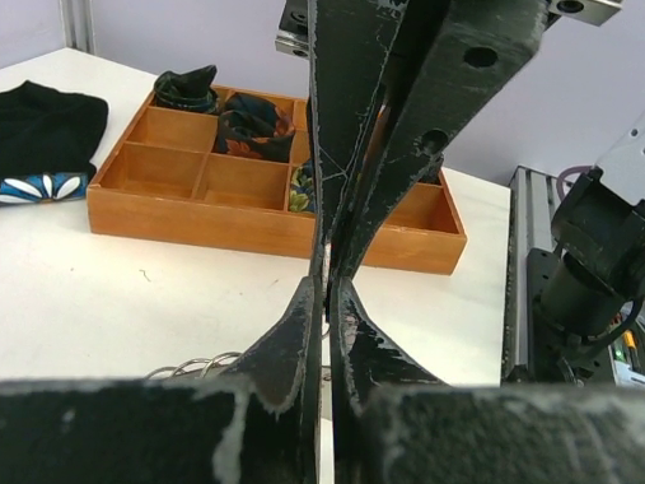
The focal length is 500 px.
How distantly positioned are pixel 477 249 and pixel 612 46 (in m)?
0.31

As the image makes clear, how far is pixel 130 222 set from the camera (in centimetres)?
44.5

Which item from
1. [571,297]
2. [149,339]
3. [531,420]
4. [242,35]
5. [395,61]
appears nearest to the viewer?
[531,420]

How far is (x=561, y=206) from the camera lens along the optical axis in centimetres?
40.0

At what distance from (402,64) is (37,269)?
38.7cm

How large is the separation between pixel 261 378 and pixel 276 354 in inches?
0.47

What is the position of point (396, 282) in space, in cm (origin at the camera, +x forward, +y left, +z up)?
(47.2, -7.0, -3.8)

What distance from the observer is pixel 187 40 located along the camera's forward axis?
756mm

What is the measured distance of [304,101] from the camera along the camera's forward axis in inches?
25.08

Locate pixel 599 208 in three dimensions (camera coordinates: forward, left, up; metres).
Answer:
(0.373, -0.213, 0.026)

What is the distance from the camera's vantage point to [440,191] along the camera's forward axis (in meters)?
0.53

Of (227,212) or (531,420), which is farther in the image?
(227,212)

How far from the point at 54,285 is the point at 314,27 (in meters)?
0.37

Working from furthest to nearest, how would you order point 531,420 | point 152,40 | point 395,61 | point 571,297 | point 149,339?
point 152,40
point 571,297
point 149,339
point 395,61
point 531,420

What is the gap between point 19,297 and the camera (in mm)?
385

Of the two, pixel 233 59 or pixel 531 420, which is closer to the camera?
pixel 531 420

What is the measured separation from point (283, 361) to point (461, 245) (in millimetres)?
403

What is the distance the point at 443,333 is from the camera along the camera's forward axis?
43.1 cm

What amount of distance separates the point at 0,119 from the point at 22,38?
264mm

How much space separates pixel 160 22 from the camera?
754 millimetres

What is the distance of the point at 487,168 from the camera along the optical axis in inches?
28.25

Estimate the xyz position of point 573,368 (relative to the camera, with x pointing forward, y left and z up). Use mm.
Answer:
(405, -207, -104)

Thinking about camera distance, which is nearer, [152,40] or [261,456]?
[261,456]
